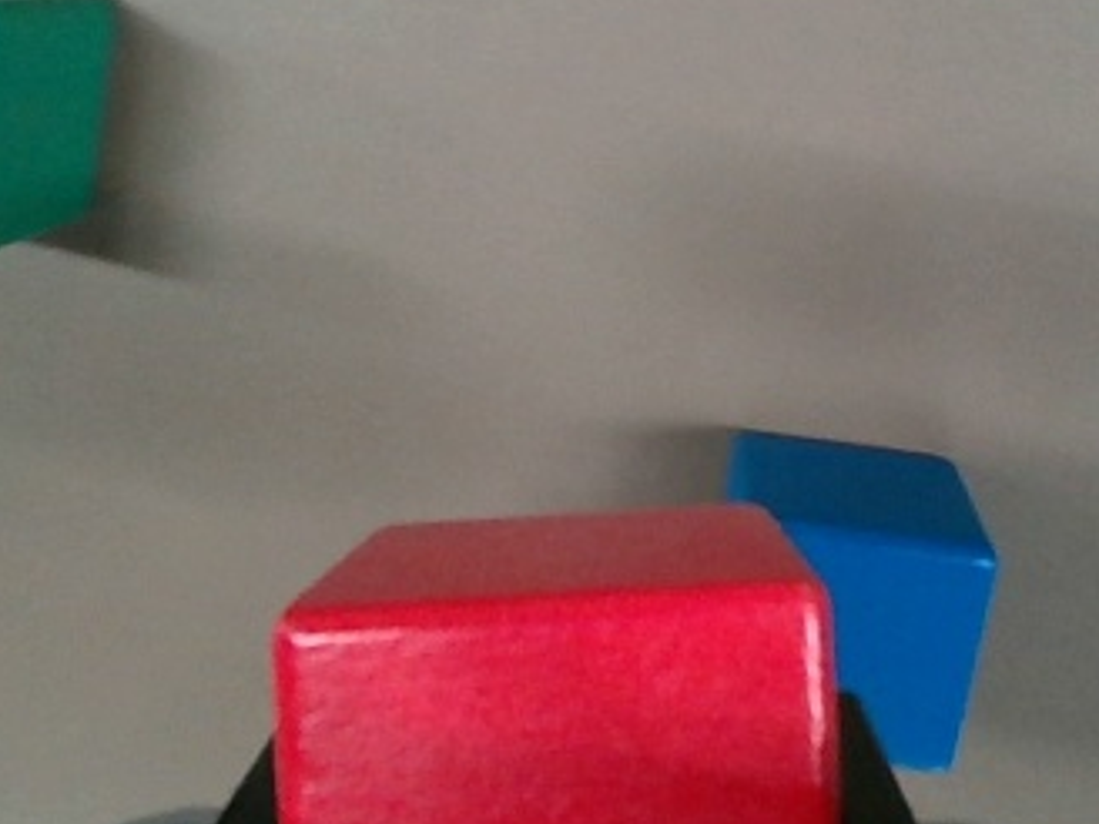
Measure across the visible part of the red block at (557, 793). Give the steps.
Real span: about 5.2 cm
Endpoints: (276, 793), (839, 793)
Apparent span = 839 - 276 = 563 px
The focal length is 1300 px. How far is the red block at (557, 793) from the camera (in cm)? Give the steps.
Depth = focal length * real span / apparent span = 1300 * 5.2 / 563 = 12.0 cm
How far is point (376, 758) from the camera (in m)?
0.12
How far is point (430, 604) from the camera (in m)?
0.12
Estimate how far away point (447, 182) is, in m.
0.28
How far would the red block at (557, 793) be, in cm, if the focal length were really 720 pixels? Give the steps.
Depth = focal length * real span / apparent span = 720 * 5.2 / 563 = 6.7 cm
